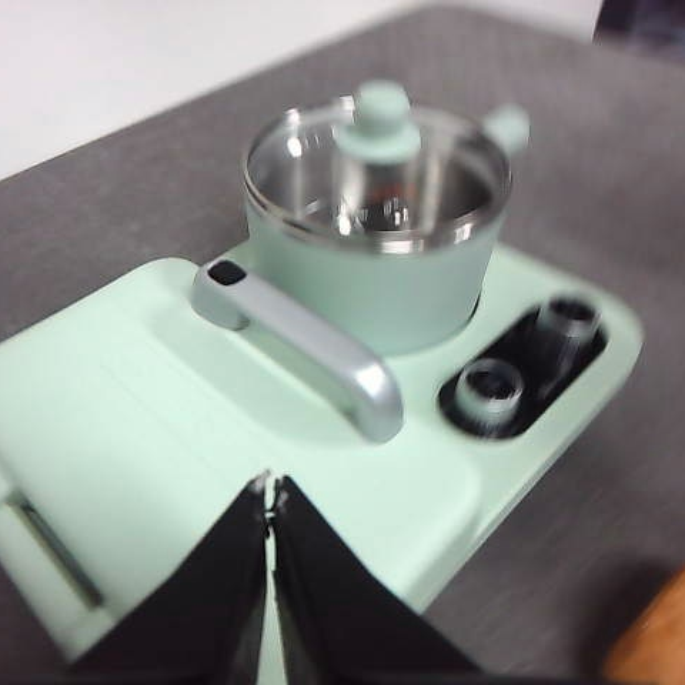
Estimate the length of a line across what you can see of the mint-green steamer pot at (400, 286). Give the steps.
True size ≈ 15.1 cm
Edge pixels: (243, 169), (494, 244)
Size in the image = sqrt((494 - 243)^2 + (244 - 169)^2) = 262 px
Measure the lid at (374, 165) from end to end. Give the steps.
True size ≈ 15.3 cm
Edge pixels: (249, 150), (509, 182)
Size in the image = sqrt((509 - 249)^2 + (182 - 150)^2) = 262 px
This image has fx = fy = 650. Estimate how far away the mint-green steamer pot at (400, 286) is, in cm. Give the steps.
Depth = focal length * true size / size in the image = 650 * 15.1 / 262 = 37.5 cm
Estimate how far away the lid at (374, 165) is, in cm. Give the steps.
Depth = focal length * true size / size in the image = 650 * 15.3 / 262 = 38.0 cm
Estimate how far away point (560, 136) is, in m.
0.674
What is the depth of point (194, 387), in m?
0.345
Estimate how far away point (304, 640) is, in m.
0.084
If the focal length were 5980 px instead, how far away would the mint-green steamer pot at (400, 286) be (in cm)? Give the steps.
Depth = focal length * true size / size in the image = 5980 * 15.1 / 262 = 344.6 cm
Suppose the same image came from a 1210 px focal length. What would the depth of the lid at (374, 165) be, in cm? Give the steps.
Depth = focal length * true size / size in the image = 1210 * 15.3 / 262 = 70.7 cm
